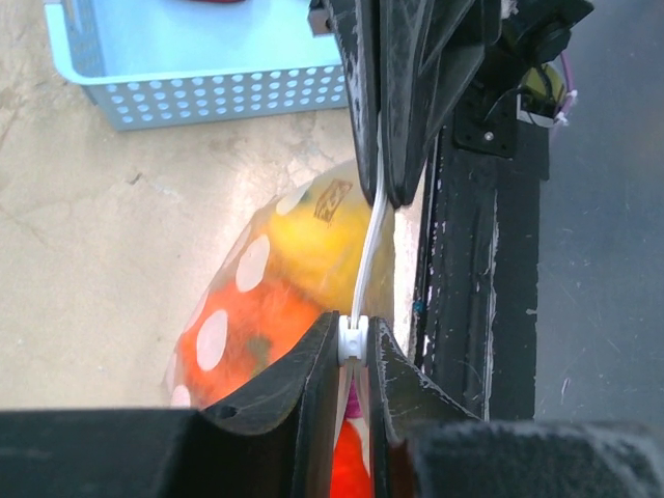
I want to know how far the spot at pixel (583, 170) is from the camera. 18.5 inches
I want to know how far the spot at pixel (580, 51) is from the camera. 20.4 inches
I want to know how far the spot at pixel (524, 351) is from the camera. 15.8 inches
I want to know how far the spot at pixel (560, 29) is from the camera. 14.0 inches
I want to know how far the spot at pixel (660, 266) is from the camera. 17.8 inches
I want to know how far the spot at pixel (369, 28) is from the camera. 4.8 inches
